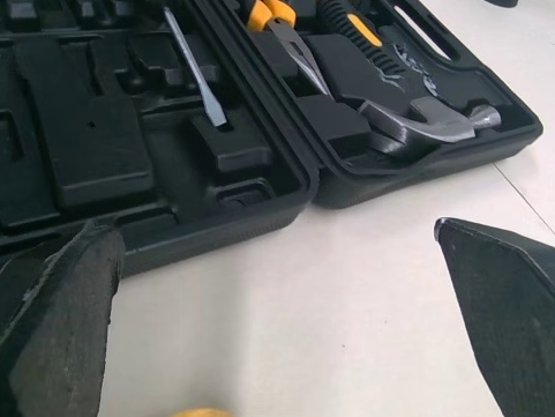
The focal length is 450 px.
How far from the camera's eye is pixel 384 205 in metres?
0.241

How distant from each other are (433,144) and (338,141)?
0.061m

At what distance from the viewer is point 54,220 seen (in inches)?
6.40

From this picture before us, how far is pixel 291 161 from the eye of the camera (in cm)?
20.6

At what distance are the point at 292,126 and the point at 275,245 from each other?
0.059m

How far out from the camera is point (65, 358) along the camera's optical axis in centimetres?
6.6

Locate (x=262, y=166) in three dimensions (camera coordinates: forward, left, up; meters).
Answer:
(0.206, 0.007, 0.019)

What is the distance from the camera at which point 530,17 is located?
19.24 inches

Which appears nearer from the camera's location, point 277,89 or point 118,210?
point 118,210

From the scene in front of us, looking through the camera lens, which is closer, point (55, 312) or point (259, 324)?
point (55, 312)

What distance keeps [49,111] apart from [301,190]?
0.111 m

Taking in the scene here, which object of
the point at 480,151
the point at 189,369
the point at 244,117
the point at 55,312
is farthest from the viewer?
the point at 480,151

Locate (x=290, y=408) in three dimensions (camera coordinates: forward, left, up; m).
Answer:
(0.166, -0.004, -0.072)

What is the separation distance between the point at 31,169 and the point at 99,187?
28mm

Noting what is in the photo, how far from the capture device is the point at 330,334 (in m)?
0.189

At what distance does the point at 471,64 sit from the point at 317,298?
0.224 m

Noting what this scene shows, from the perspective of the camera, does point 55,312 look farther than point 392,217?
No

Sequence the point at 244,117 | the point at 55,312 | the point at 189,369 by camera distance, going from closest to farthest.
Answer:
the point at 55,312
the point at 189,369
the point at 244,117

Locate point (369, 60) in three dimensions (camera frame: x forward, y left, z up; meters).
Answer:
(0.283, -0.058, 0.093)

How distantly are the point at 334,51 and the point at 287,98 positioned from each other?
0.227 feet

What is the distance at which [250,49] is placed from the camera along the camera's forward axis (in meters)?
0.241

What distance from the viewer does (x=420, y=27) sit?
0.351 meters

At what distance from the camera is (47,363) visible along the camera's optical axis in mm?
61
